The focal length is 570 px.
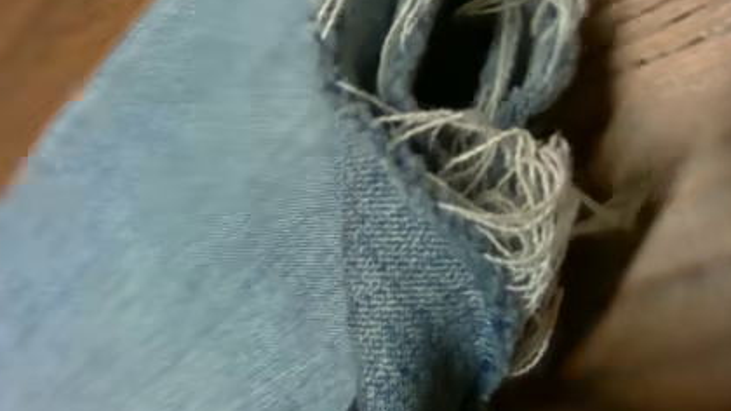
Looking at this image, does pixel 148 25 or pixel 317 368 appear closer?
pixel 317 368

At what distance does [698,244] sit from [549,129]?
0.029 m

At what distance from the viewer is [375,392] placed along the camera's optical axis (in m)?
0.076

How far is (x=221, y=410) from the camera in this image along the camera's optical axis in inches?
5.97

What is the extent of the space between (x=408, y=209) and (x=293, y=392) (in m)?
0.074

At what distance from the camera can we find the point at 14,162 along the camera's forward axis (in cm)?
22.2

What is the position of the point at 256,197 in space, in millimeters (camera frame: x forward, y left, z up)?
(136, 25, 2)

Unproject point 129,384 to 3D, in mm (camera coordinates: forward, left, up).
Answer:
(179, 71, -54)

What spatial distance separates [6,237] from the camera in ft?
0.725

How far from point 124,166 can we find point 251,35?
0.063 m

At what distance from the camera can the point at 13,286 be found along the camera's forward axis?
0.723ft

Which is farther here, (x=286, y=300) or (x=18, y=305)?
(x=18, y=305)

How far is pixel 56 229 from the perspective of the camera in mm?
196

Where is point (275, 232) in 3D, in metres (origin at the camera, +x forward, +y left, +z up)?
(0.133, 0.020, -0.006)

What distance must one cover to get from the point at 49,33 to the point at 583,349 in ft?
0.643

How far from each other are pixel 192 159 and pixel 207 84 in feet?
0.066

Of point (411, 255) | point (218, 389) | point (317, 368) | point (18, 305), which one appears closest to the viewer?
point (411, 255)

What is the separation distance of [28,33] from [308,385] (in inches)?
6.51

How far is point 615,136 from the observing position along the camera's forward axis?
8.8 cm

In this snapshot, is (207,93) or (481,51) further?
(207,93)

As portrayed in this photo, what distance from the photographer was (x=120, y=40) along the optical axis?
0.168 meters

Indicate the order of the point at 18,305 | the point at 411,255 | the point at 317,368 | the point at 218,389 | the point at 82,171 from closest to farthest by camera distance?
the point at 411,255, the point at 317,368, the point at 218,389, the point at 82,171, the point at 18,305

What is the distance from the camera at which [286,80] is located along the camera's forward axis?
0.126 meters
